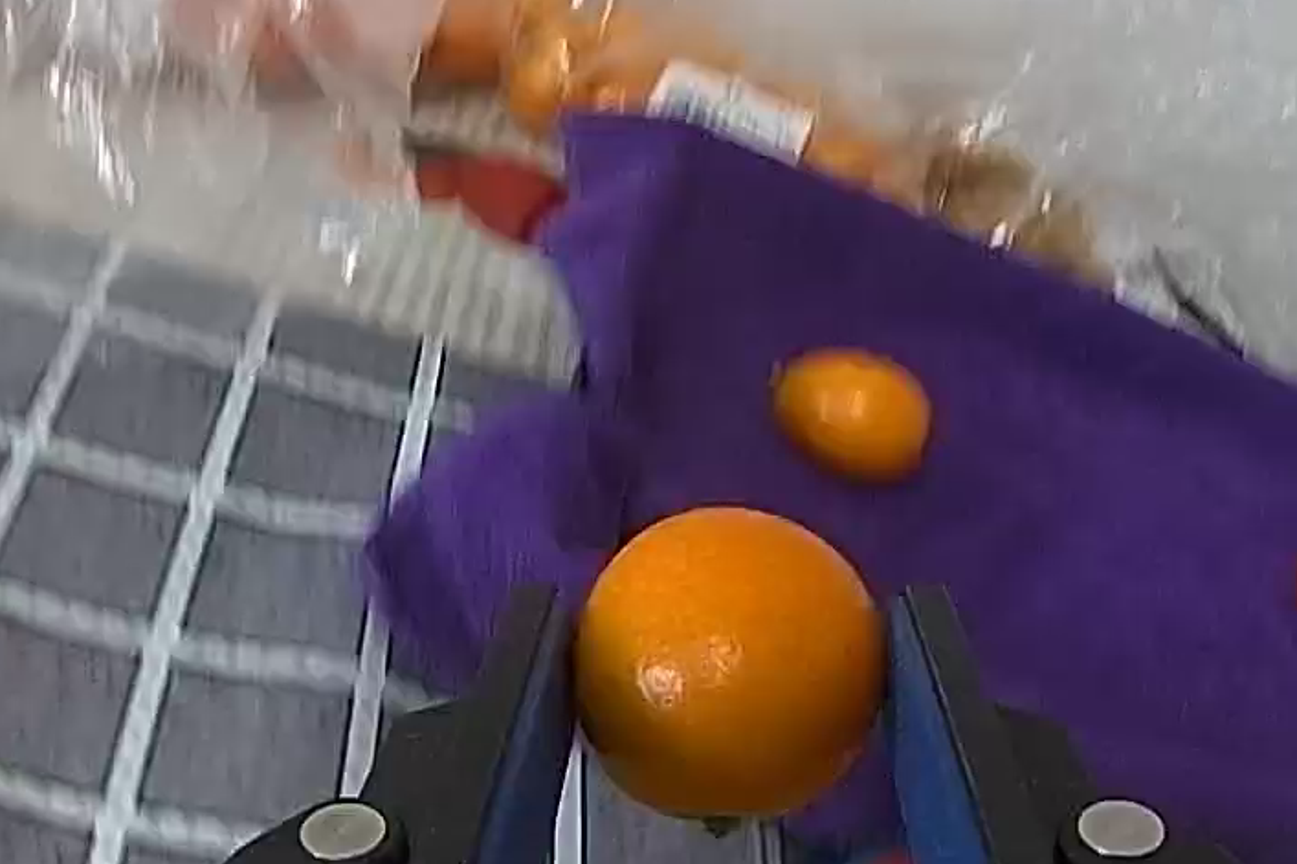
Query: Exceeds 3 centimetres in width: the oval yellow-orange fruit located at (x=852, y=409)?
Result: Yes.
Query: What distance separates the purple towel from the camera? [cm]
Result: ~34.8 centimetres.
Query: ok so the oval yellow-orange fruit located at (x=852, y=409) and the small orange located at (x=729, y=657), which one is further away from the camera in this shot
Result: The oval yellow-orange fruit.
